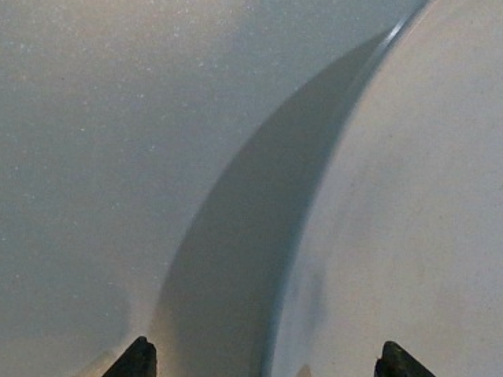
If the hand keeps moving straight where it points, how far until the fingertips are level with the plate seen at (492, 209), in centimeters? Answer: 3.6 centimeters
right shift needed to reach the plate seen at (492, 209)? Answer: yes
